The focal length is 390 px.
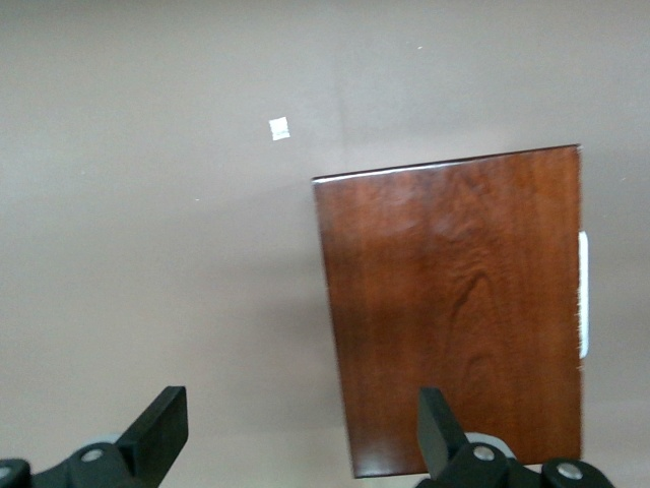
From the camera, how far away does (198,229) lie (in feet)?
2.007

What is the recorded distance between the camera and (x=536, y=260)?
0.389 metres

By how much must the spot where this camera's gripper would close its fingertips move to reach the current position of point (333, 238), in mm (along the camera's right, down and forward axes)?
(16, -72, 228)

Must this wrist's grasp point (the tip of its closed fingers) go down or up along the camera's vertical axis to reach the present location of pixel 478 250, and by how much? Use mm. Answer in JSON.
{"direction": "up", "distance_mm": 60}

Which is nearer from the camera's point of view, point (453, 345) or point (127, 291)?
point (453, 345)

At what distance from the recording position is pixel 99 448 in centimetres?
11.7

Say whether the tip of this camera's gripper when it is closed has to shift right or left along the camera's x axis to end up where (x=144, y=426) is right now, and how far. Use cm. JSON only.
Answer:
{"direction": "left", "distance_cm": 4.7}

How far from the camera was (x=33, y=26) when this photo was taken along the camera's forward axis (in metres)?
0.563

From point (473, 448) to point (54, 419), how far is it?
827mm

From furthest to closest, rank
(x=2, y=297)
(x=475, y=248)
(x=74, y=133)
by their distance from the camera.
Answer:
(x=2, y=297) → (x=74, y=133) → (x=475, y=248)

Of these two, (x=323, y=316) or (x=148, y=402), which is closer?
(x=323, y=316)

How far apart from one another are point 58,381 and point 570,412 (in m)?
0.775

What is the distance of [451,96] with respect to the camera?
556mm

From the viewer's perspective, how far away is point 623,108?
548 mm

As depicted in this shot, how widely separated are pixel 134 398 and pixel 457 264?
59.6 centimetres

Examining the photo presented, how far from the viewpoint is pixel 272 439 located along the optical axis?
0.680 metres

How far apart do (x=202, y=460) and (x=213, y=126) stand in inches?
22.47

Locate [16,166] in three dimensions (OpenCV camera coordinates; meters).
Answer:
(-0.483, -0.127, 0.605)

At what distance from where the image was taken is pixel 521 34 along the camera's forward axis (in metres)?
0.535

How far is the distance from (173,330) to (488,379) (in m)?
0.485

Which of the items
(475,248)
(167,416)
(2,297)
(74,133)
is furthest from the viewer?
(2,297)

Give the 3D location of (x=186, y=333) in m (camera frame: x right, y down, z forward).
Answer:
(-0.234, 0.141, 0.648)

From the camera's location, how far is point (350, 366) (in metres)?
0.419

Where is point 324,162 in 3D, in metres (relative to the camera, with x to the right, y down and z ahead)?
(-0.005, -0.127, 0.582)

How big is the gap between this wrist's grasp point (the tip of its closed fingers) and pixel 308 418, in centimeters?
55.3

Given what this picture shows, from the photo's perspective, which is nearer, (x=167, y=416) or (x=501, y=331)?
(x=167, y=416)

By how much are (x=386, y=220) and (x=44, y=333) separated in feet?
2.062
